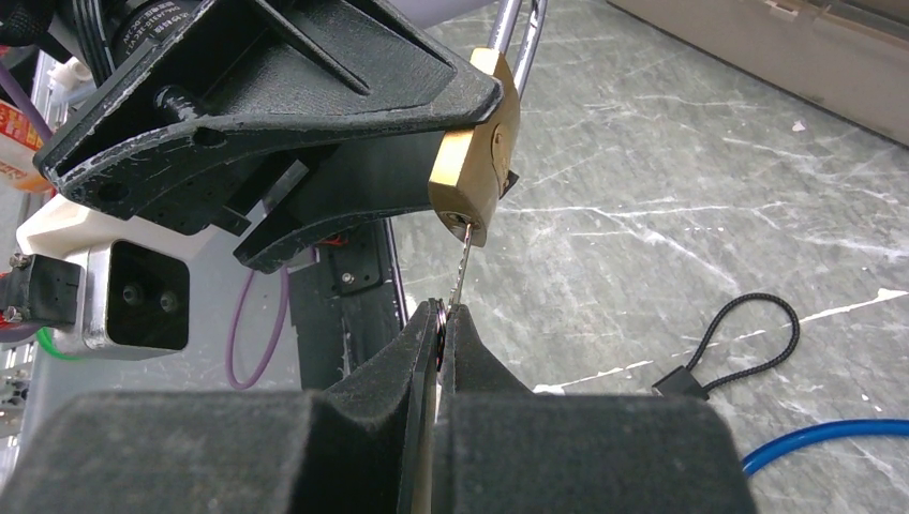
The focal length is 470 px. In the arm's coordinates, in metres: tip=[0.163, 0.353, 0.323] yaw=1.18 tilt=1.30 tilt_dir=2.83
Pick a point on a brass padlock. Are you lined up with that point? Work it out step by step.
Brass padlock: at (468, 179)
Spot straight below the gripper: (546, 408)
Gap right in the picture ≈ 0.016 m (measured parallel to the ground, though from here the point appears left of the landing spot)
Gap up in the picture ≈ 0.029 m
Picture right, in the arm's axes = (cos(yaw), sin(yaw)) = (cos(1.18), sin(1.18)) = (0.381, 0.925)
Picture up, in the arm's axes = (-sin(yaw), cos(yaw)) = (-0.925, 0.381)
Move = gap right · picture right + gap up · picture up = 0.016 · (0.381, 0.925) + 0.029 · (-0.925, 0.381) = (-0.021, 0.026) m
Goal = tip + move = (0.163, 0.353) + (-0.021, 0.026) = (0.142, 0.379) m
Distance to move = √((-0.021)² + 0.026²) = 0.033 m
Lined up (within 0.02 m)? 0.033 ≥ 0.02, so no
